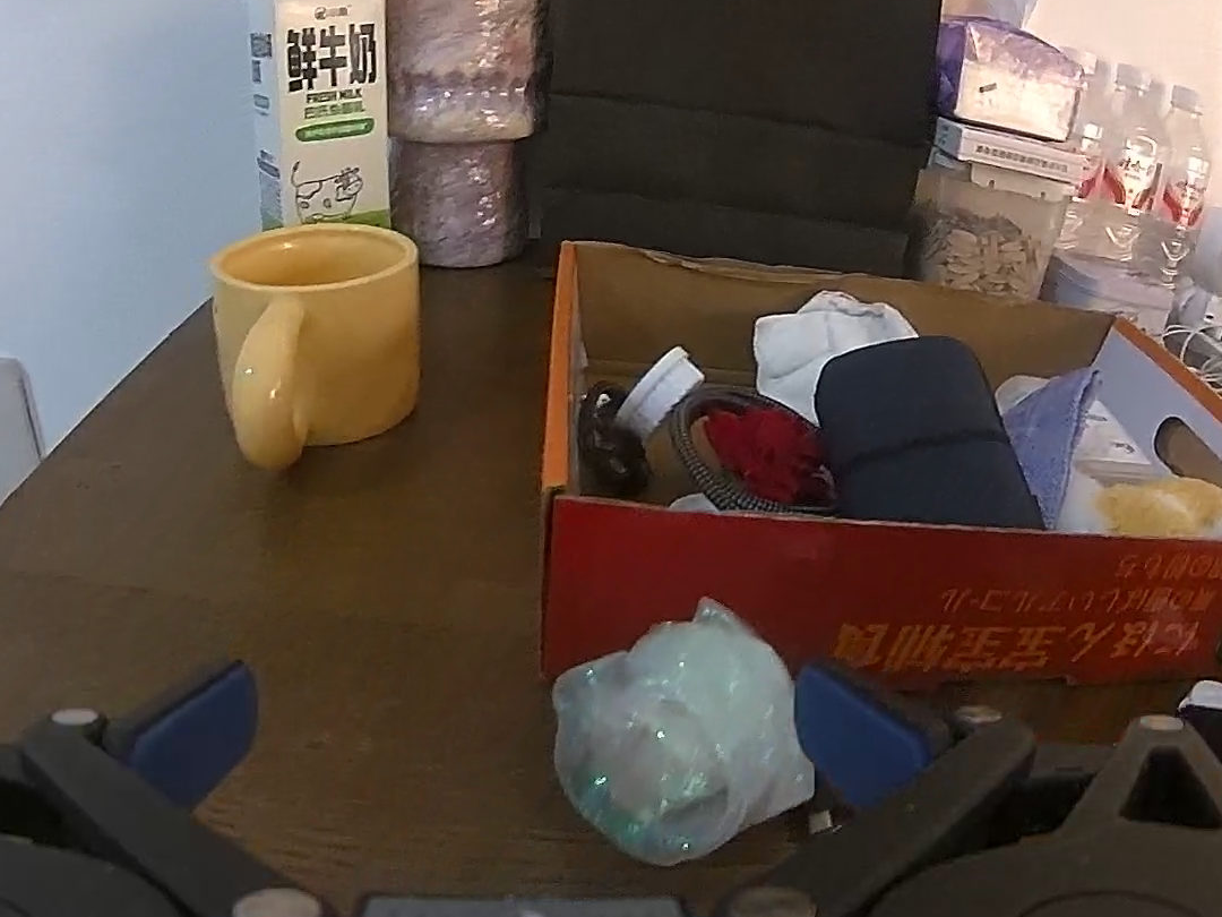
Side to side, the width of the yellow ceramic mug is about 91 mm.
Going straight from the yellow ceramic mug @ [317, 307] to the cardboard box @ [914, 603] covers 251 mm.
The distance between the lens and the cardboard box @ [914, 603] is 228 mm.
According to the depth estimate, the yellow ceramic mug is 336 mm from the camera.
